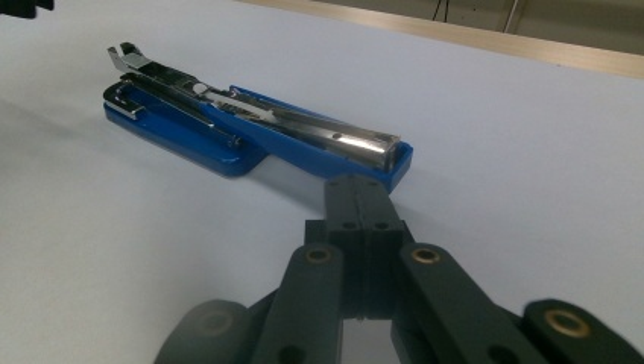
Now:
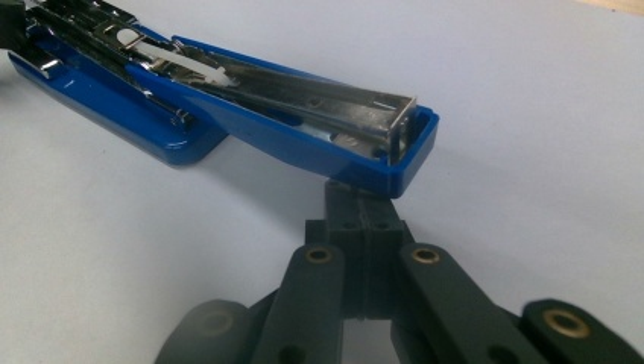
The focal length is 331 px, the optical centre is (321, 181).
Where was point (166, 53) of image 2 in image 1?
[227, 99]
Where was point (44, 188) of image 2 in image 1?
[131, 194]
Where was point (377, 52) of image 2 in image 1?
[377, 98]
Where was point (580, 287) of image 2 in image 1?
[535, 249]
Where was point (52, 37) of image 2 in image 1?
[139, 91]
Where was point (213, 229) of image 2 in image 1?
[259, 218]
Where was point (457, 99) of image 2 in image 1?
[440, 128]
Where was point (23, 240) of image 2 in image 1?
[119, 227]
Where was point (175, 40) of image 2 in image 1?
[233, 89]
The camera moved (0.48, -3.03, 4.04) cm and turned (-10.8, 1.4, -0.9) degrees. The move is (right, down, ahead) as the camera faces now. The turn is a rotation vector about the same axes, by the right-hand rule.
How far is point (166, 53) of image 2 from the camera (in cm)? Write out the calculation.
Match in image 1: (227, 99)
Lens distortion: small
With the camera's turn undone = (227, 99) rotated by (10.8, -1.4, 0.9) degrees = (213, 26)
Shift in x = 213 − 166 = 47 px
Pixels from centre = 213 − 321 = -108 px
Depth = (focal length × move right − pixels from centre × move ahead) ÷ shift = (331 × 0.48 − (-108) × 4.04) ÷ 47 = (158.88 − (-436.32)) ÷ 47 = 595.2 ÷ 47 = 12.7 cm
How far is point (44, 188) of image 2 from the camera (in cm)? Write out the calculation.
Match in image 1: (131, 194)
Lens distortion: small
With the camera's turn undone = (131, 194) rotated by (10.8, -1.4, 0.9) degrees = (118, 128)
Shift in x = 118 − 44 = 74 px
Pixels from centre = 118 − 321 = -203 px
Depth = (focal length × move right − pixels from centre × move ahead) ÷ shift = (331 × 0.48 − (-203) × 4.04) ÷ 74 = (158.88 − (-820.12)) ÷ 74 = 979 ÷ 74 = 13.2 cm
